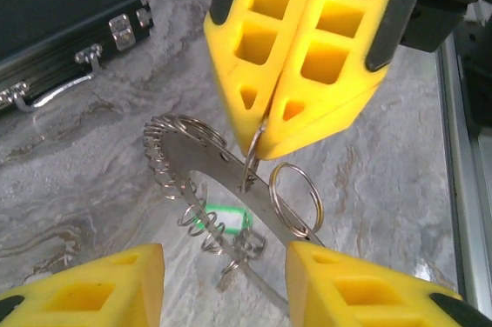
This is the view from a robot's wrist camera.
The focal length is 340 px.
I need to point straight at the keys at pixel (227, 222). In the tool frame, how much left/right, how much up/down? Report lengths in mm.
Right: 5 mm, down: 115 mm
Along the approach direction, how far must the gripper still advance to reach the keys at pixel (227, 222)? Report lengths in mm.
Roughly 153 mm
